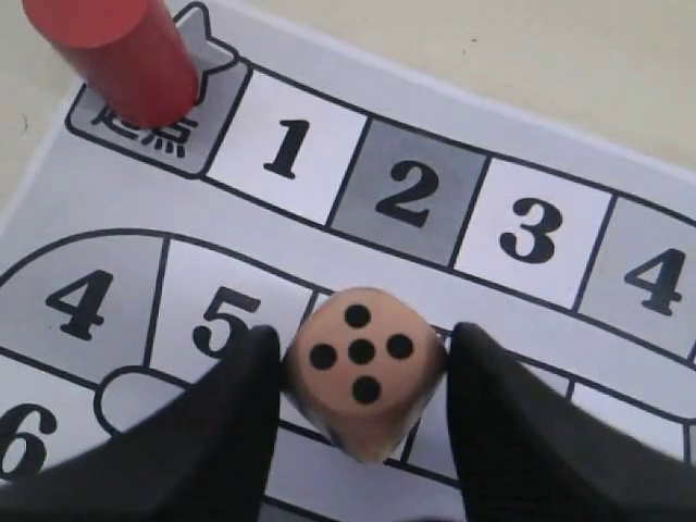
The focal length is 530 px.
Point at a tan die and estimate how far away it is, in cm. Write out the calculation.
Location: (363, 363)
Endpoints: (319, 430), (406, 306)
Span in the image = sqrt((406 - 319)**2 + (430 - 306)**2) = 151 px
Actual span ~ 3.1 cm
Depth = focal length * actual span / span in the image = 530 * 3.1 / 151 = 10.9 cm
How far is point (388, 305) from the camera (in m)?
0.109
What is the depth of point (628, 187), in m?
0.197
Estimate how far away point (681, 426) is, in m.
0.182
